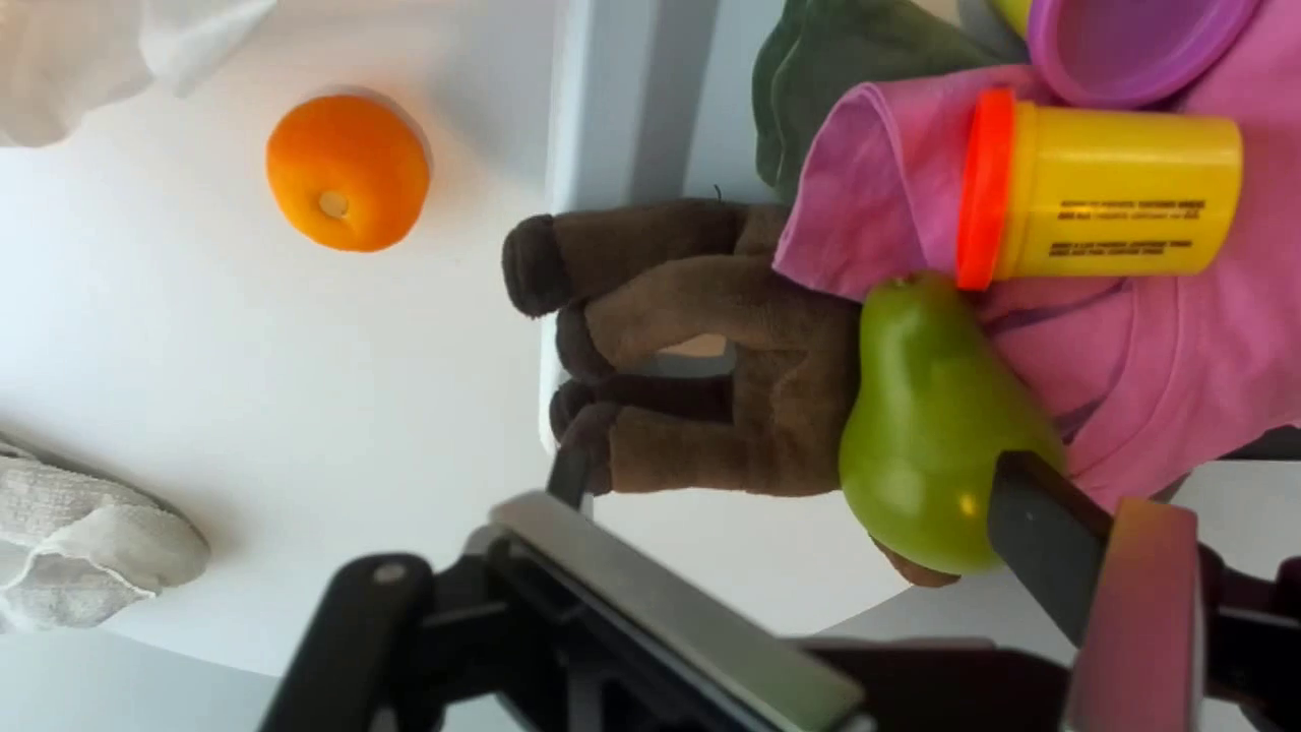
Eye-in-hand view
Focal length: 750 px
If I'm looking into the lens and want the purple lid moved next to the orange fruit located at [346, 150], do I move it to my left or right? Right
To crop away whatever lies beyond the green pear, on the side opposite the orange fruit located at [346, 150], which edge of the image would you trim, right or left? Right
Starting a slow upward pan at the bottom of the picture, which would a viewer see before the other: the green pear or the orange fruit located at [346, 150]? The green pear
If the camera's view of one object were obstructed by the other after lining them up, which would be doing the obstructing, the orange fruit located at [346, 150] or the purple lid? The purple lid
Where would you grab the purple lid, its right or left side, to pull it out toward the nearest side edge of the image? Right
